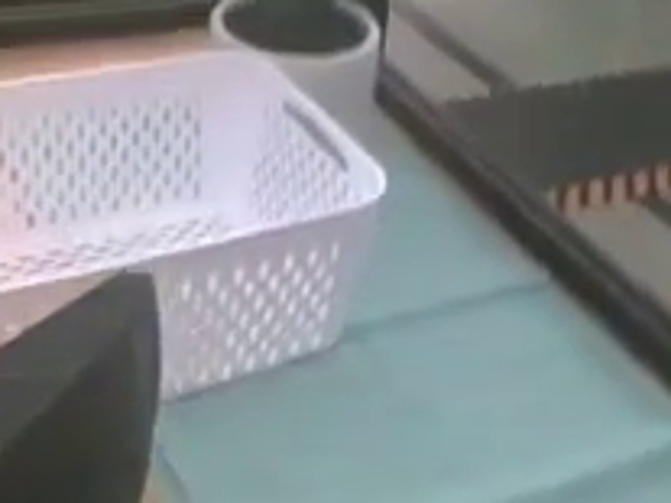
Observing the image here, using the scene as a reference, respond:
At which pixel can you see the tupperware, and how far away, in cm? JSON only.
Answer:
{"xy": [121, 202], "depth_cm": 53.3}

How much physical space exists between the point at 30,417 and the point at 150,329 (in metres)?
0.031

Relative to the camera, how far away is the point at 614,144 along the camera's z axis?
2.415 m

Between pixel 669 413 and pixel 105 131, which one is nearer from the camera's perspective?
pixel 669 413

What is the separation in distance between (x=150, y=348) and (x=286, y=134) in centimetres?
41.5

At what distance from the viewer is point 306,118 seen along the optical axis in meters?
0.496

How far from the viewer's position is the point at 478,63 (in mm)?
2711

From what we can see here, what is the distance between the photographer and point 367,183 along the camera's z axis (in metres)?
0.457

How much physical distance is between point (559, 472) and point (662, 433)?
0.175 ft

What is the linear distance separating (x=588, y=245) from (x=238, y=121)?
0.190 m

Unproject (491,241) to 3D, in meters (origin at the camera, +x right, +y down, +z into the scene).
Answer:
(0.083, -0.006, 0.567)

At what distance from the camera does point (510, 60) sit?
8.966 ft

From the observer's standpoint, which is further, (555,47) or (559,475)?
(555,47)

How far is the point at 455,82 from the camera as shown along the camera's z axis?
2.592m

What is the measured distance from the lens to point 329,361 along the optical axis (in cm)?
47.3

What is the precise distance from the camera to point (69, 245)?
523 millimetres

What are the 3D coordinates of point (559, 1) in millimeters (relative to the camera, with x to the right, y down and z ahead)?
(672, -753, 3125)

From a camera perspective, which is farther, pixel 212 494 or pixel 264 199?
pixel 264 199
